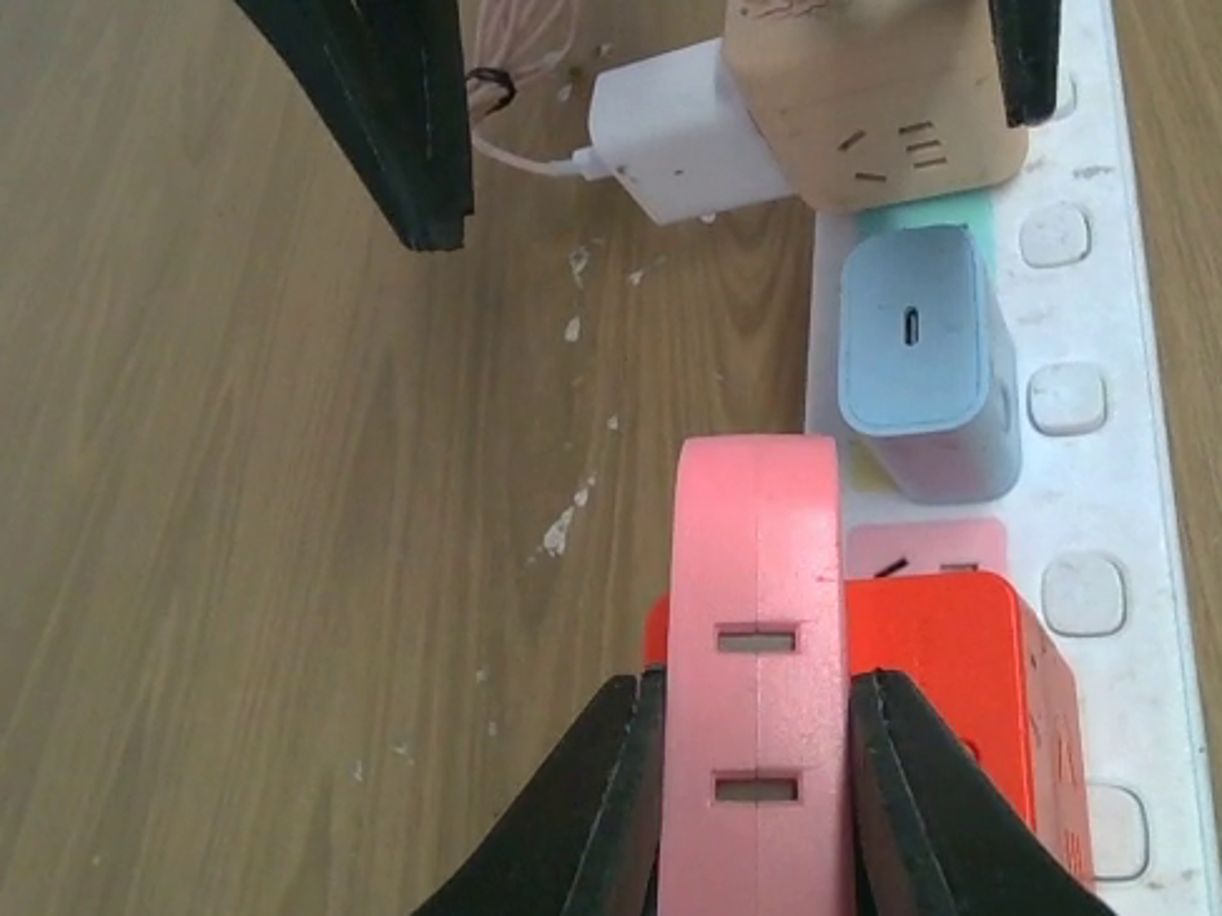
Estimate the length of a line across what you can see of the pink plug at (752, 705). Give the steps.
Actual size ≈ 1.6 cm
Edges: (666, 705), (846, 705)
Size in pixels = 846 - 666 = 180 px
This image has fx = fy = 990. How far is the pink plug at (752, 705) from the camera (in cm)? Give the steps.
Depth = focal length * actual size / size in pixels = 990 * 1.6 / 180 = 8.8 cm
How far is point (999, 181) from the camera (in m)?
0.240
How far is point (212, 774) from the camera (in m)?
0.284
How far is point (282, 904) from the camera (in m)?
0.257
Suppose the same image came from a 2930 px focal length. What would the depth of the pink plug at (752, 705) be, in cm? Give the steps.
Depth = focal length * actual size / size in pixels = 2930 * 1.6 / 180 = 26.0 cm
